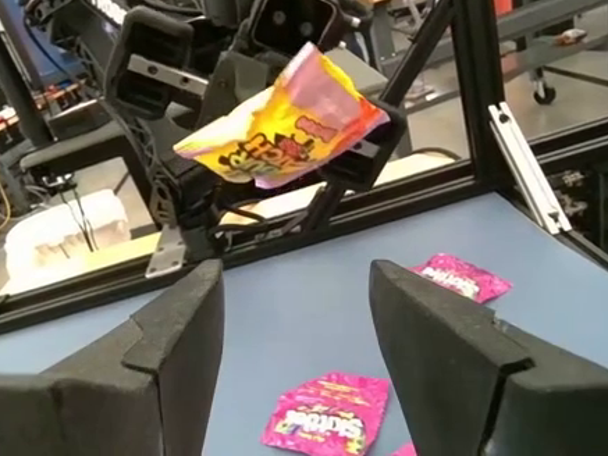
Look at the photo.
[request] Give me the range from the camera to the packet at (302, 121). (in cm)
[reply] 17.6
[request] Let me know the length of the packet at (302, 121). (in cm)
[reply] 6.8
